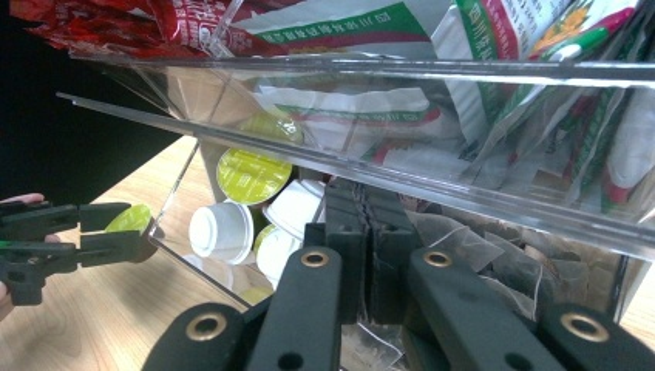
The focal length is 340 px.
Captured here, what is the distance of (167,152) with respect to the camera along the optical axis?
52.2cm

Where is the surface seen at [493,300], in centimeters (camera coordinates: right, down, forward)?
(3.0, 2.1, 6.0)

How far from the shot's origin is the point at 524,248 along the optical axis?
0.574 ft

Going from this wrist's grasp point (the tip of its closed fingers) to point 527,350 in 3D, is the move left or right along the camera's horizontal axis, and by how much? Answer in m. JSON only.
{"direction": "right", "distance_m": 0.021}

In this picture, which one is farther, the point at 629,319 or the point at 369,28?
the point at 629,319

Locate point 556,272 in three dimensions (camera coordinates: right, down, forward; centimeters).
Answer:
(10.9, 4.1, 15.7)

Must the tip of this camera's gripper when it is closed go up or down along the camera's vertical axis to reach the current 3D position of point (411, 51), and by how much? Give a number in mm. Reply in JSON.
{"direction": "up", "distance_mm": 53}

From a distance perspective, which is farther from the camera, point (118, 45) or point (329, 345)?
point (118, 45)

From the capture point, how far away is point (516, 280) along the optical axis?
6.23 inches

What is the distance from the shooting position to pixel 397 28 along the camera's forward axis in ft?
0.329

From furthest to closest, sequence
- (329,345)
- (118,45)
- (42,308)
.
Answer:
1. (42,308)
2. (118,45)
3. (329,345)

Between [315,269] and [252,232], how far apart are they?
19.1 cm

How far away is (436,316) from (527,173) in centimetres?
8.6

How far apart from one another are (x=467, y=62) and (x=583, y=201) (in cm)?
8.2

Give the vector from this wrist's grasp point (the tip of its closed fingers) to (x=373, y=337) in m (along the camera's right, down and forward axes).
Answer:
(0.013, 0.062, 0.042)

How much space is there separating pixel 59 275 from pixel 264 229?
0.278 meters

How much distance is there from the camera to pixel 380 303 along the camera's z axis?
81 millimetres

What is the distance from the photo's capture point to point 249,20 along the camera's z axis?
0.115 metres

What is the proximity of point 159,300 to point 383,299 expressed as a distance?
28.5 cm

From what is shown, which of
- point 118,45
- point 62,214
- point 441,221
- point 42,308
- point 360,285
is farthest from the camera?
point 42,308

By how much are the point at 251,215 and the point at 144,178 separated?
30.3 centimetres

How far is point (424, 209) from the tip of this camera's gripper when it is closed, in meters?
0.092

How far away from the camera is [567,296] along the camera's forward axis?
0.148 metres

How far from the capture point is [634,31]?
0.258 ft

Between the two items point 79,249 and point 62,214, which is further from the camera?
point 62,214

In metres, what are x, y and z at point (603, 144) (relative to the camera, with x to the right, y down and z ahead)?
(0.082, -0.012, 0.098)

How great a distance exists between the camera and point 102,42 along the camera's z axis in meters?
0.139
